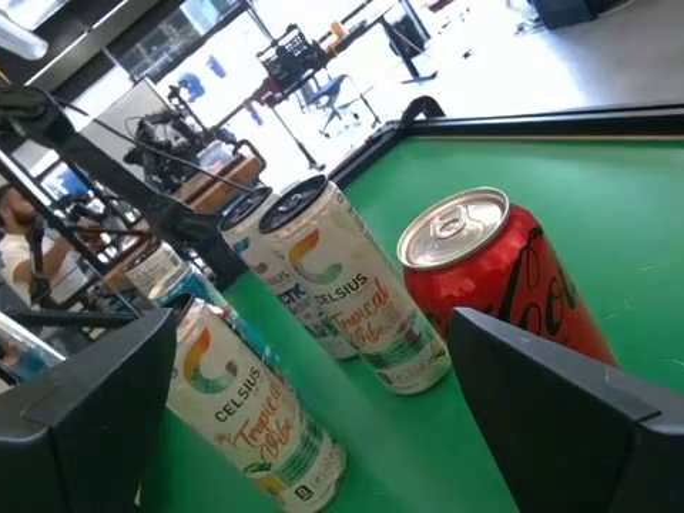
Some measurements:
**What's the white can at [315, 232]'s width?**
5.3 cm

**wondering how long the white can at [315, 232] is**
16.8 cm

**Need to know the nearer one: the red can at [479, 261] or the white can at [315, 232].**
the red can

